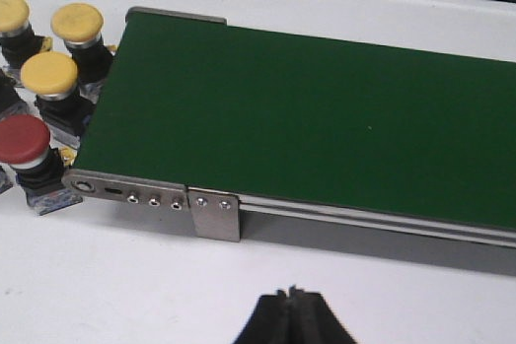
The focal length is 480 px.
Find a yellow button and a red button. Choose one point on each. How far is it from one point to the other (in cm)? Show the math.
Yellow button: at (50, 73), depth ≈ 34.1 cm
Red button: at (20, 138), depth ≈ 31.4 cm
Difference in the image plane ≈ 5.0 cm
Depth difference = 34.1 - 31.4 = 2.7 cm
Straight-line distance = √(difference in the image plane² + depth difference²) = √(5.0² + 2.7²) = 5.7 cm
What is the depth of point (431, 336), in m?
0.35
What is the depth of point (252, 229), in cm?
38.1
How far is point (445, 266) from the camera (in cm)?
37.7
